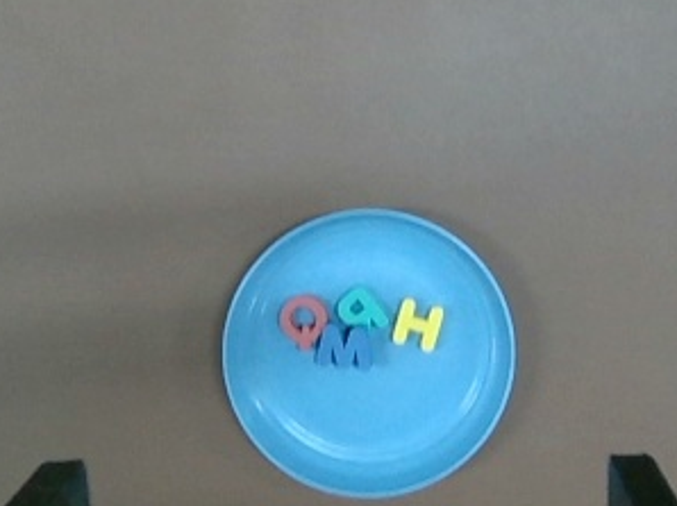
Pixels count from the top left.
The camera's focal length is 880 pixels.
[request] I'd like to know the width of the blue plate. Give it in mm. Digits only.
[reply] 199
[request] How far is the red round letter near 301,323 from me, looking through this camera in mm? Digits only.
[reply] 605
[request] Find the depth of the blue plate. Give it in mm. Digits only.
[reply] 613
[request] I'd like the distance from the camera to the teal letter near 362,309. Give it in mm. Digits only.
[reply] 603
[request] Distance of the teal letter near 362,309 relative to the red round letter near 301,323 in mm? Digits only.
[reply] 43
